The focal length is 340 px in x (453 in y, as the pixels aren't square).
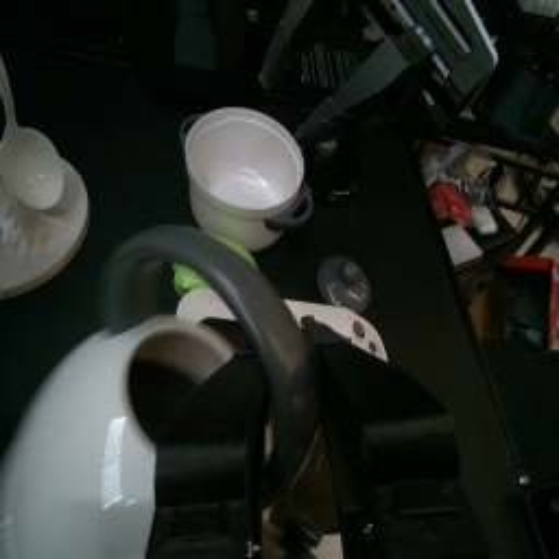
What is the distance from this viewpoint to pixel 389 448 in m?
0.071

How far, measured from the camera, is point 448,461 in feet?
0.233

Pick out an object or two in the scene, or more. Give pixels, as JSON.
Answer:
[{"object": "white cup", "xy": [243, 169]}]
